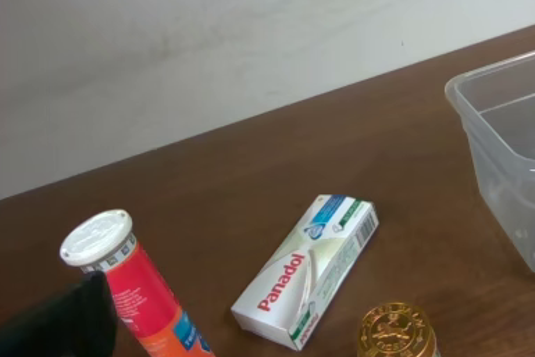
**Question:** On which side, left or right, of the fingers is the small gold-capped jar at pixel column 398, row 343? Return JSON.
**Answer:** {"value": "right"}

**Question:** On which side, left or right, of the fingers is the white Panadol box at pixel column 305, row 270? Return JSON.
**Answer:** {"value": "left"}

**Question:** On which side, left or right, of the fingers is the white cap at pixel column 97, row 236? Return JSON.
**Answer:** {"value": "left"}

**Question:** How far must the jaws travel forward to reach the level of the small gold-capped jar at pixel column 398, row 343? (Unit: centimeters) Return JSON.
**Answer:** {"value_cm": 7.5}

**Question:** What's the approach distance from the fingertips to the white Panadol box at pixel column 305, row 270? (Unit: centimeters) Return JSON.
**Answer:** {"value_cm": 16.3}

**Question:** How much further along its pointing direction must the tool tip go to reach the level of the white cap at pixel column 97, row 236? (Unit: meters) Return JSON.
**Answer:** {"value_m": 0.090}

